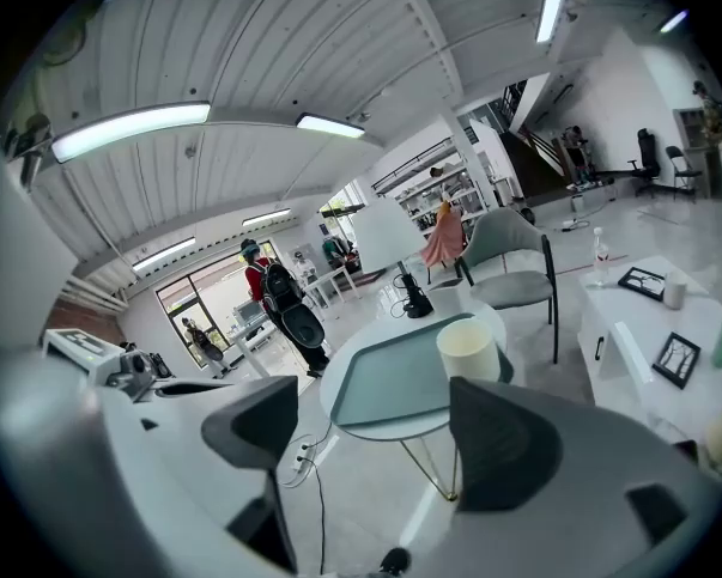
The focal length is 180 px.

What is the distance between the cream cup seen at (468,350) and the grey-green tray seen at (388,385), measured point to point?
Around 0.20 meters.
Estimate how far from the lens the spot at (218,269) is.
I'd estimate 4.08 meters.
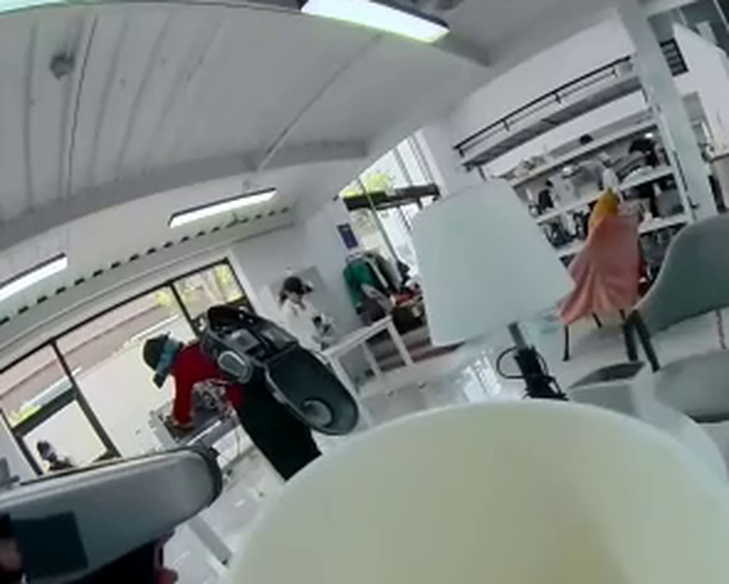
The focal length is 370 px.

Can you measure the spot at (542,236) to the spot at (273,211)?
I'd say 5.53 meters.
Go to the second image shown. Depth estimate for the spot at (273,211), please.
The spot at (273,211) sits about 5.66 meters away.
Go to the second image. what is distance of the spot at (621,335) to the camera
2.22 meters, roughly.
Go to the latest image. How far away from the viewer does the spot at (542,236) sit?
Roughly 0.44 meters.
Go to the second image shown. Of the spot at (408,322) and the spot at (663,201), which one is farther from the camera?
The spot at (408,322) is the more distant one.
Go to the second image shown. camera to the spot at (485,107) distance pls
I'd estimate 4.98 meters.
